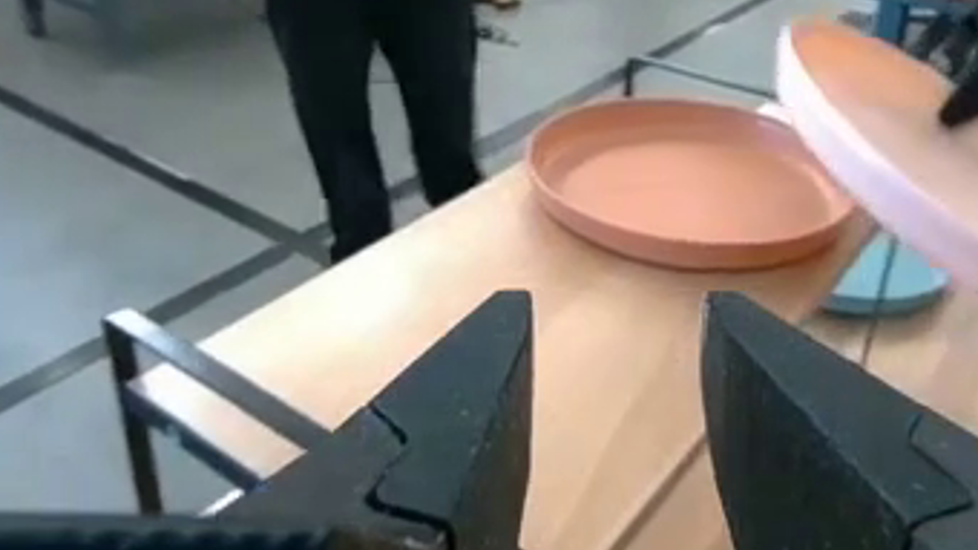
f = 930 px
Query: Moving forward 200 millimetres along where it's aimed, does the hand stay short of the peach plate at 976,162? True or false?
Result: True.
Query: Looking at the gripper, is the peach plate at 976,162 off to its left or its right? Answer in a sentence.
Result: Relative to the gripper, the peach plate at 976,162 is on the right.
